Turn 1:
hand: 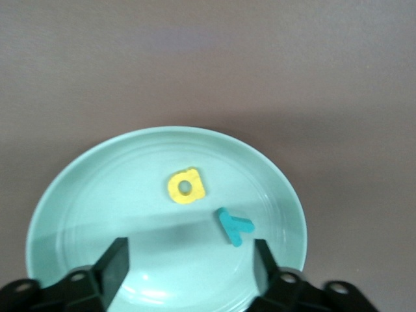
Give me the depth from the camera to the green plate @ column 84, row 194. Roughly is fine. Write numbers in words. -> Eighteen centimetres
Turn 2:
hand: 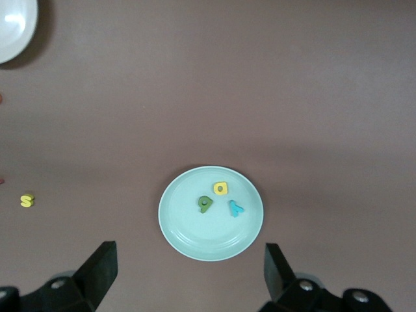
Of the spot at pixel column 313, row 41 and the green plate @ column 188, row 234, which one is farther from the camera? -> The green plate @ column 188, row 234
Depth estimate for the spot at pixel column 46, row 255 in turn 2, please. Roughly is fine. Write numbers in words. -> Fifty-two centimetres
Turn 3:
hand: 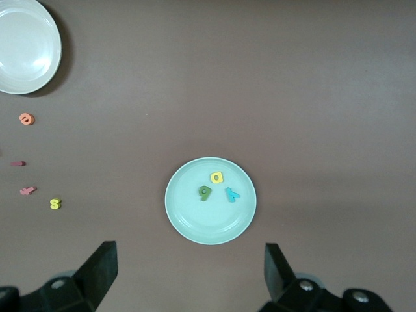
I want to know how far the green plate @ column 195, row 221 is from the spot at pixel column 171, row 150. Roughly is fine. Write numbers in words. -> Seventeen centimetres
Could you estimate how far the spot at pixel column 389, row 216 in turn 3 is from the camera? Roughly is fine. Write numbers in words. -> Fifty-six centimetres
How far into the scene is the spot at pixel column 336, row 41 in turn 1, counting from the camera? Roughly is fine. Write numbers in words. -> Eighteen centimetres
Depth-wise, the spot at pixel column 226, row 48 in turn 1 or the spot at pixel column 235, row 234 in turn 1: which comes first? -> The spot at pixel column 226, row 48 in turn 1
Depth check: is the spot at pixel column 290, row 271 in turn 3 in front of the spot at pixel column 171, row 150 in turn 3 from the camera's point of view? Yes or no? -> Yes
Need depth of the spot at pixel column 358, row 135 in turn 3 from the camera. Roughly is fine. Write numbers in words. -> Fifty-four centimetres
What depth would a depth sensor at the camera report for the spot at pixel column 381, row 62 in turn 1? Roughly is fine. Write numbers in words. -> Nineteen centimetres
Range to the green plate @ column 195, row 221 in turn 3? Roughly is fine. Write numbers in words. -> Fifty-seven centimetres
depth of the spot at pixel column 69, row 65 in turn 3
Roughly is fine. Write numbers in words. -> Fifty-four centimetres
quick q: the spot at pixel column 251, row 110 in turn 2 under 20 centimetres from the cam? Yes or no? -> No
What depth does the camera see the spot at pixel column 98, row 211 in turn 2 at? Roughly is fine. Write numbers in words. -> Fifty centimetres
